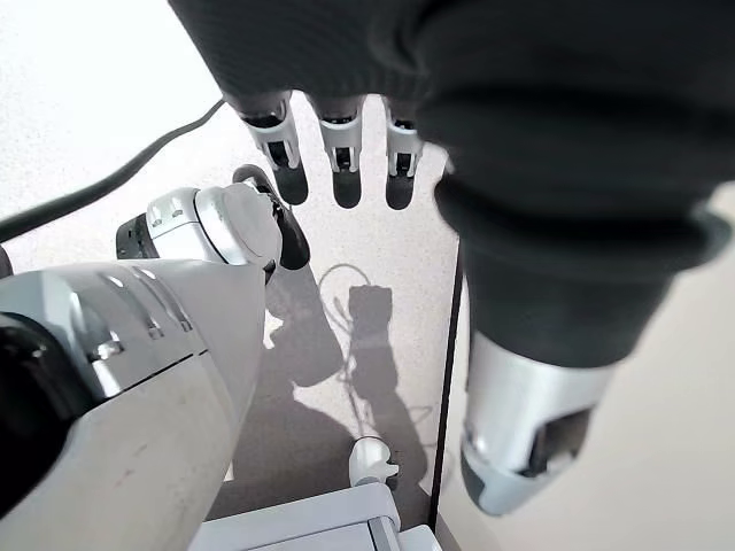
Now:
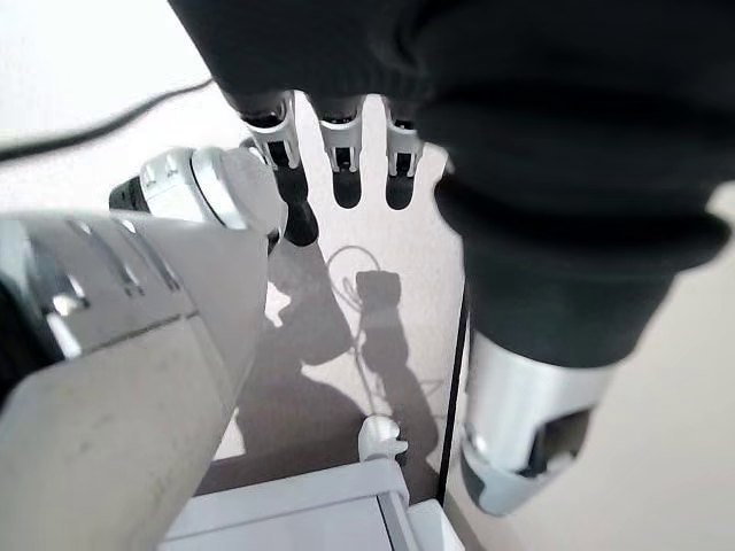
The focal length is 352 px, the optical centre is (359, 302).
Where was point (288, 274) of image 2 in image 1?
[281, 297]
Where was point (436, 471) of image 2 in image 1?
[428, 494]
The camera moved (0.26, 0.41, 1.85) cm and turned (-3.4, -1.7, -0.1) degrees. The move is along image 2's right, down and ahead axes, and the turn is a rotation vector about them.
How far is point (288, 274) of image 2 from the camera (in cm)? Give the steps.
Match in image 1: (281, 297)
Lens distortion: small
With the camera's turn undone = (281, 297) rotated by (3.4, 1.7, 0.1) degrees = (292, 276)
Shift in x = 292 - 288 = 4 px, too small to triangulate
Estimated depth ≈ 68.7 cm
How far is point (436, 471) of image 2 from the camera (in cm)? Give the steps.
Match in image 1: (428, 494)
Lens distortion: small
With the camera's turn undone = (428, 494) rotated by (3.4, 1.7, 0.1) degrees = (436, 469)
Shift in y = 469 - 471 = -2 px, too small to triangulate
Estimated depth ≈ 86.6 cm
